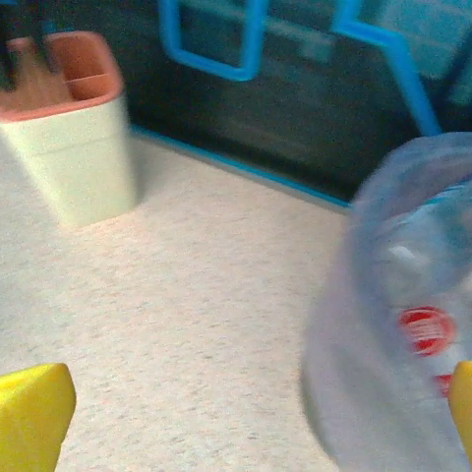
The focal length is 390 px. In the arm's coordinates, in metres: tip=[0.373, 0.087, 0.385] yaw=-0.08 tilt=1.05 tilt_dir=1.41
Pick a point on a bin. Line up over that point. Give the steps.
Bin: pixel (401, 355)
Where the gripper would land: (213, 469)
Offset right in the picture ≈ 0.083 m
Offset up in the picture ≈ 0.036 m
Picture right, in the arm's axes = (cos(yaw), sin(yaw)) = (cos(-0.08), sin(-0.08)) = (0.997, -0.080)
Picture up, in the arm's axes = (-sin(yaw), cos(yaw)) = (0.080, 0.997)
Move = offset right · picture right + offset up · picture up = 0.083 · (0.997, -0.080) + 0.036 · (0.080, 0.997) = (0.086, 0.029) m
New position = tip + move = (0.373, 0.087) + (0.086, 0.029) = (0.459, 0.116) m
Length of the move = √(0.086² + 0.029²) = 0.091 m
Lined up before moving (within 0.02 m)? 0.091 ≥ 0.02, so no
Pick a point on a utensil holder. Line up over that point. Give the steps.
Utensil holder: pixel (68, 129)
Where the gripper would land: (213, 469)
Offset right in the picture ≈ -0.172 m
Offset up in the picture ≈ 0.294 m
Picture right, in the arm's axes = (cos(yaw), sin(yaw)) = (cos(-0.08), sin(-0.08)) = (0.997, -0.080)
Picture up, in the arm's axes = (-sin(yaw), cos(yaw)) = (0.080, 0.997)
Move = offset right · picture right + offset up · picture up = -0.172 · (0.997, -0.080) + 0.294 · (0.080, 0.997) = (-0.148, 0.307) m
New position = tip + move = (0.373, 0.087) + (-0.148, 0.307) = (0.225, 0.394) m
Length of the move = √((-0.148)² + 0.307²) = 0.341 m
Lined up before moving (within 0.02 m)? 0.341 ≥ 0.02, so no
